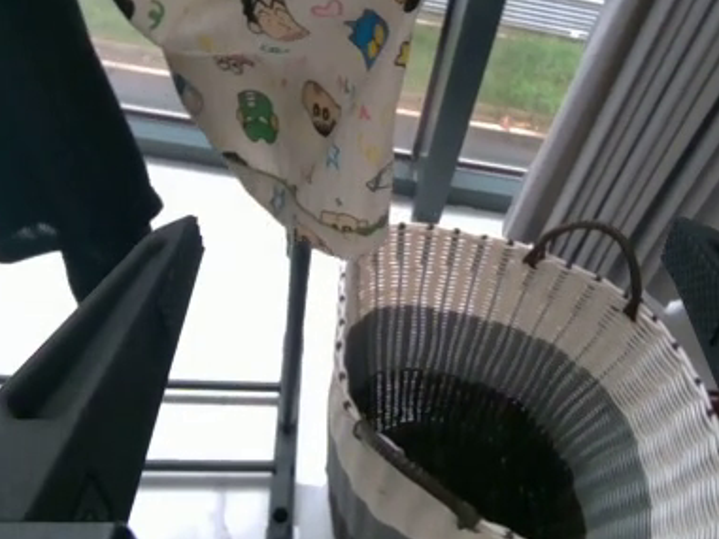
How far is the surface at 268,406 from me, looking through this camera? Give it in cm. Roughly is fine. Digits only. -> 108
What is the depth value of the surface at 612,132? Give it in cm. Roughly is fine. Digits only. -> 107
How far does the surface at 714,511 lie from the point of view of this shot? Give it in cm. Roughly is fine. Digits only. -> 60
